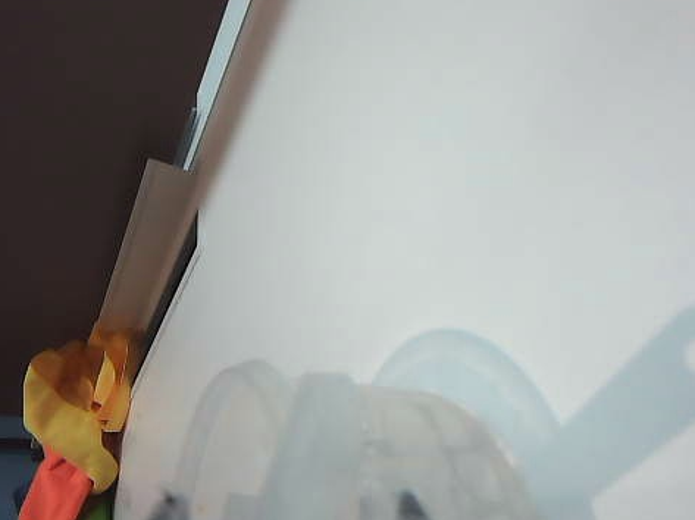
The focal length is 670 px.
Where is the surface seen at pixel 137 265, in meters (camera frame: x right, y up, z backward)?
(-0.257, -0.006, -0.824)

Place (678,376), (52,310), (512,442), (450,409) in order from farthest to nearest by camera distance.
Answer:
(52,310) → (450,409) → (512,442) → (678,376)

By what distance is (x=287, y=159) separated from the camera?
0.44 m

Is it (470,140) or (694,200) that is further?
(470,140)

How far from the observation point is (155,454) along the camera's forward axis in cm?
71.0

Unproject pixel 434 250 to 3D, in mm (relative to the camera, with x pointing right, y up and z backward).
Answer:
(34, 4, -259)

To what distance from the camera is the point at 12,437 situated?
3.21 m

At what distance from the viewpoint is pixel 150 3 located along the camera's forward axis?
1.880ft

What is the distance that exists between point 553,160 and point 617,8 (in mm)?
46

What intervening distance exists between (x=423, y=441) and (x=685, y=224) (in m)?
0.12

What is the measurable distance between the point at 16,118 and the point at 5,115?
10mm

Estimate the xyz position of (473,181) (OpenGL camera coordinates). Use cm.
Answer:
(4.6, 2.9, -24.1)

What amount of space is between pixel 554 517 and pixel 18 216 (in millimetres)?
744

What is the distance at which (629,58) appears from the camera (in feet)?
0.59

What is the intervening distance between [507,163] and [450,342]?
6.7cm

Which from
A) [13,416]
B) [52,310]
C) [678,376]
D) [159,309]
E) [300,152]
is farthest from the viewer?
[13,416]

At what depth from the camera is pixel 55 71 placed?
2.027 feet

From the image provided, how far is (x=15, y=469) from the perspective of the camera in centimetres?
311.6

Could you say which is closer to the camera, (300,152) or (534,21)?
(534,21)

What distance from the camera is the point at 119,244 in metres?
0.84

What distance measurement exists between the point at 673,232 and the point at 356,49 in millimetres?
239

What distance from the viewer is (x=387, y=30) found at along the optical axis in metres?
0.33

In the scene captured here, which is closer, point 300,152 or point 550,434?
point 550,434
